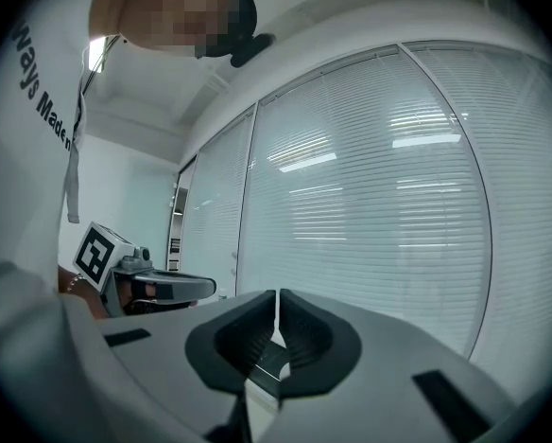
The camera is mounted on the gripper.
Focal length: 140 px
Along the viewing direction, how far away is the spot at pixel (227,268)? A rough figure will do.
83 centimeters
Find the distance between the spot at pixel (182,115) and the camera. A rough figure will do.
191 centimeters
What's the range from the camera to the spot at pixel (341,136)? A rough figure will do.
51 centimeters
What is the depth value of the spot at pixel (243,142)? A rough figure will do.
97 centimeters
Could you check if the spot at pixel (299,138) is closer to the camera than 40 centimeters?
no
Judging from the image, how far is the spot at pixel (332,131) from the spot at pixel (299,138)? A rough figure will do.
17 centimeters
